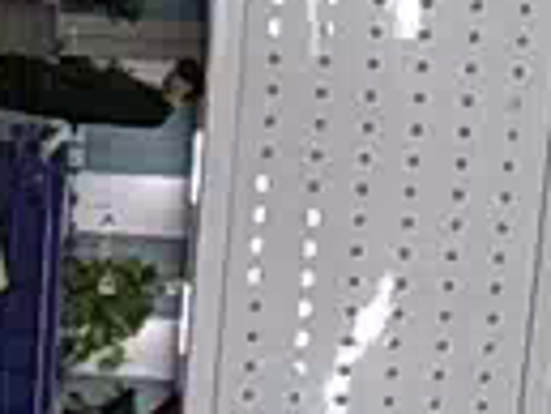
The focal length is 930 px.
Who is nearer to the camera, pixel (121, 390) or pixel (249, 399)? -> pixel (249, 399)
Compute the depth of pixel (134, 343) in camera coordinates. -> 889.4 centimetres
depth of pixel (322, 27) -> 47.5 centimetres
What is the distance between the camera and pixel (420, 87)? -> 49.0 centimetres
Quick one: depth of pixel (6, 241)? -> 126.5 centimetres
How far apart, point to point, are pixel (322, 27) and pixel (134, 343)? -> 865.0 centimetres
Guess how far pixel (207, 236) is from the lens. -> 47.9 centimetres
